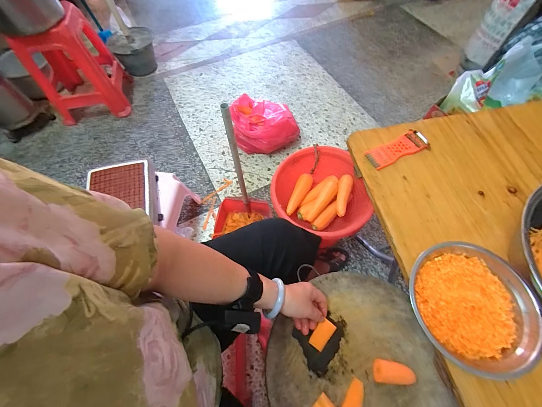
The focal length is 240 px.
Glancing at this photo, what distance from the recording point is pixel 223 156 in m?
1.385

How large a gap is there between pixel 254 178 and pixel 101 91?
101.2cm

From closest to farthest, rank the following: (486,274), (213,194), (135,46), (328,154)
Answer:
(486,274) < (328,154) < (213,194) < (135,46)

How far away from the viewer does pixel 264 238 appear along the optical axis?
1.899ft

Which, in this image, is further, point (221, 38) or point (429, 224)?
point (221, 38)

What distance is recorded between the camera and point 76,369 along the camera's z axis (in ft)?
0.580

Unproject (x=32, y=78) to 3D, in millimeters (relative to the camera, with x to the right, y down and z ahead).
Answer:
(-1305, -684, 1341)

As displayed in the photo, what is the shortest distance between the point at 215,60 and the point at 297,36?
675mm

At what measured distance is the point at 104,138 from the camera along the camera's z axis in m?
1.447

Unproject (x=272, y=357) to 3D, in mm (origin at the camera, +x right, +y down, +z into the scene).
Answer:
(3, 307, 488)

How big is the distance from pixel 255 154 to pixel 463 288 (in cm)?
112.2

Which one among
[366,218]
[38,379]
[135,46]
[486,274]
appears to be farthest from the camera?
[135,46]

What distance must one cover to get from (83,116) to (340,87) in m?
1.625

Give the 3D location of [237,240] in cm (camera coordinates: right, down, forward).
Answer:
(-8.0, 8.8, 57.9)

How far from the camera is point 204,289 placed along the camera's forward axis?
0.374 m

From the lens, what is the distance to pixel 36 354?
0.518ft

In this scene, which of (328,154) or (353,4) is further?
(353,4)

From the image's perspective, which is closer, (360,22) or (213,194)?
(213,194)

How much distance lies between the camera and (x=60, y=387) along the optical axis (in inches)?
6.57

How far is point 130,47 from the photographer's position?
1.520 meters

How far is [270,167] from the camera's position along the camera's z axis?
1.345 m

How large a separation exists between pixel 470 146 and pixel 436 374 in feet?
1.830

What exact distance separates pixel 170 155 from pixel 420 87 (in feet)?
5.256
